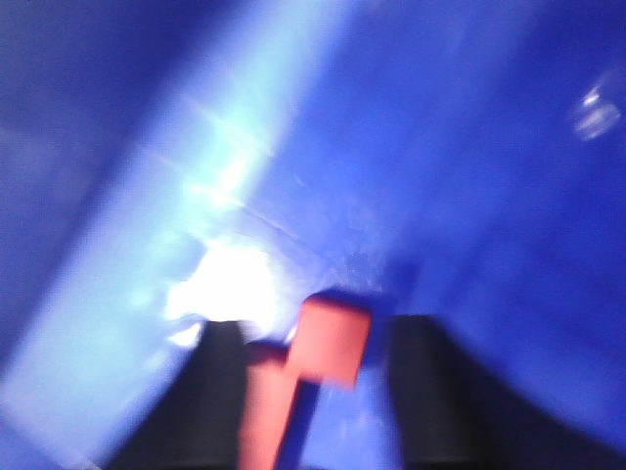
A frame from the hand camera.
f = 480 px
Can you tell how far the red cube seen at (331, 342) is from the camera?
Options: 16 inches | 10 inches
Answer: 10 inches
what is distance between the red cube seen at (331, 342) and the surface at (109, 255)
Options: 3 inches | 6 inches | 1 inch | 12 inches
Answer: 6 inches
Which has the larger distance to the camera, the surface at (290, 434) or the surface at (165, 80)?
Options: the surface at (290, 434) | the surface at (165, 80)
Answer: the surface at (165, 80)
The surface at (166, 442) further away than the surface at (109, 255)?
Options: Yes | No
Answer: No
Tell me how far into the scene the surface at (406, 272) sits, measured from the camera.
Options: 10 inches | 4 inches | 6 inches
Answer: 10 inches
